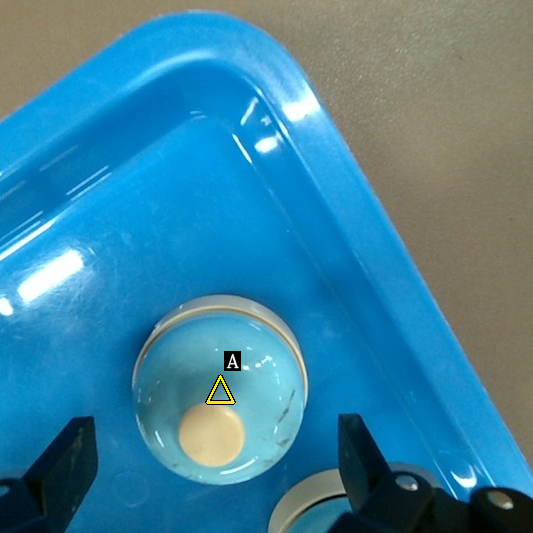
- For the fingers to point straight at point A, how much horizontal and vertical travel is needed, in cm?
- right by 0.3 cm, up by 2.6 cm
